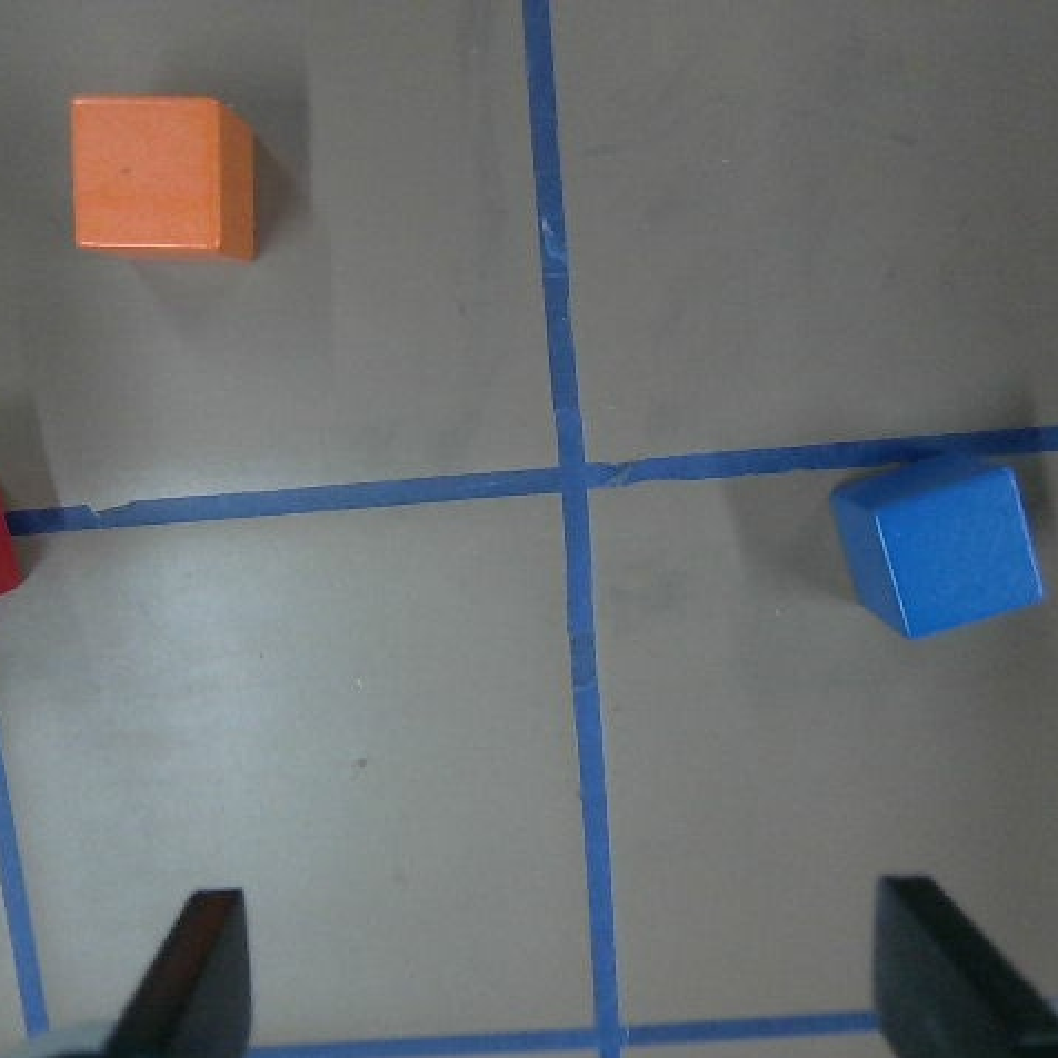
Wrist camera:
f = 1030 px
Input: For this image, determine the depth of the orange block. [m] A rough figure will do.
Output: 0.33 m
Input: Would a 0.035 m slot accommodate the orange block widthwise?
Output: no
